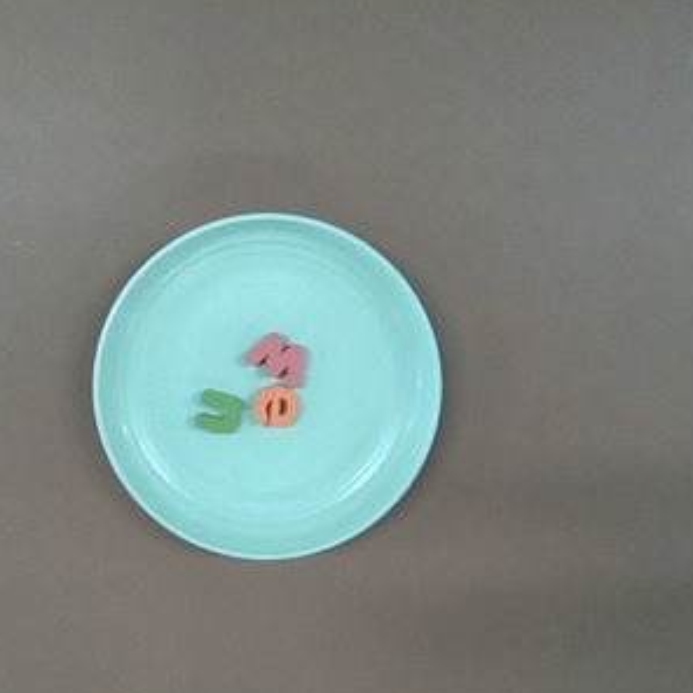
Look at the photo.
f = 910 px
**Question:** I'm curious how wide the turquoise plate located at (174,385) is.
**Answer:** 7.8 in

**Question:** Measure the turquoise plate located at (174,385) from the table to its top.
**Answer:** 0.8 in

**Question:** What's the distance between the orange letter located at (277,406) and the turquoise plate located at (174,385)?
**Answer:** 2.4 in

